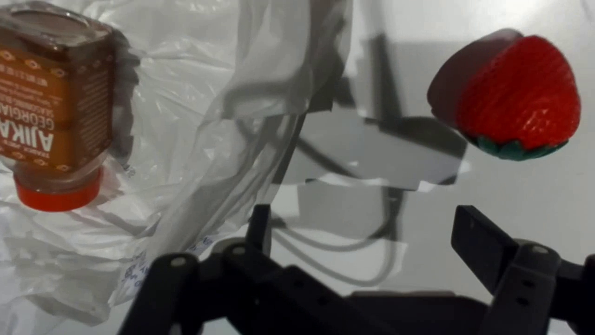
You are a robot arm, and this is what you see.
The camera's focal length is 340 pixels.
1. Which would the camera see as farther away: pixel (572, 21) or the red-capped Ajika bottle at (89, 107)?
The red-capped Ajika bottle at (89, 107)
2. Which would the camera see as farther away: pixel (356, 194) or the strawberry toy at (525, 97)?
Pixel (356, 194)
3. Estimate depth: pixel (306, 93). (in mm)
153 mm
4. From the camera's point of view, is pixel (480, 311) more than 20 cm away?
Nope
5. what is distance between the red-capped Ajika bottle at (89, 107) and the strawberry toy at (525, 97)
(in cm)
20.5 cm
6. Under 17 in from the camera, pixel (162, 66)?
Yep
